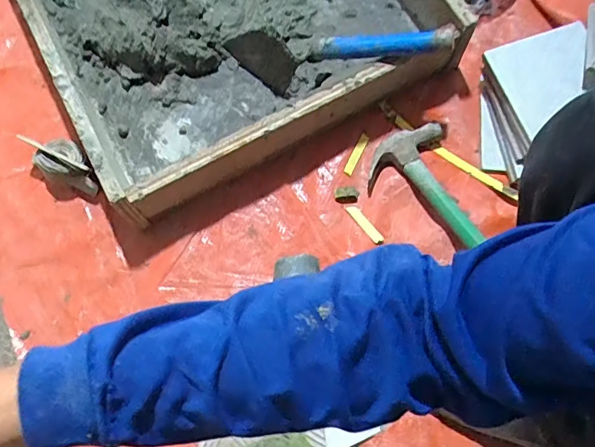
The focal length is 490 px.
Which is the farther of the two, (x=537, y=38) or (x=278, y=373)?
(x=537, y=38)

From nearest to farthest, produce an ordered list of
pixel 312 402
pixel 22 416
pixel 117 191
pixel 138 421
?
pixel 22 416, pixel 138 421, pixel 312 402, pixel 117 191

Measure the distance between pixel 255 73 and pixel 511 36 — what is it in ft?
1.379

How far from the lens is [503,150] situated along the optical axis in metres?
0.660

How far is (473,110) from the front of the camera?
0.698m

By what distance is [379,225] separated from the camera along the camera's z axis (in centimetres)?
65.9

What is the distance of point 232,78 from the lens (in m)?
0.703

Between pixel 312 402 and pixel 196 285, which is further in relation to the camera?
pixel 196 285

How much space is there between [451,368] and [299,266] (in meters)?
0.322

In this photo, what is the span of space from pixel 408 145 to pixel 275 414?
1.593 feet

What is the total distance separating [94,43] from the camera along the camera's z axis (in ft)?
2.281

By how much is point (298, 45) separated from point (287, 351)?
56.4 centimetres

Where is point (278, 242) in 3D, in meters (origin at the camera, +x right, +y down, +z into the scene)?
(-0.025, 0.026, 0.651)

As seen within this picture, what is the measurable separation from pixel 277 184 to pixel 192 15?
266 millimetres

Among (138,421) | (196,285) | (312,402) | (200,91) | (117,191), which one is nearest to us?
(138,421)

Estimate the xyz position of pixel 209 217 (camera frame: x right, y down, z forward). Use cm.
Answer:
(-12.1, -0.8, 67.2)

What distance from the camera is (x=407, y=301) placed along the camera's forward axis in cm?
26.5

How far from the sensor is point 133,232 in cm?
65.8

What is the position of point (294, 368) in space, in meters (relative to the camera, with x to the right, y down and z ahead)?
(-0.002, 0.075, 0.251)

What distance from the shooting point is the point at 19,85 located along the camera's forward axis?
730 mm

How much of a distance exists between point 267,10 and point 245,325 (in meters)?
0.591

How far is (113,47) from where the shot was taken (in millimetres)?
678
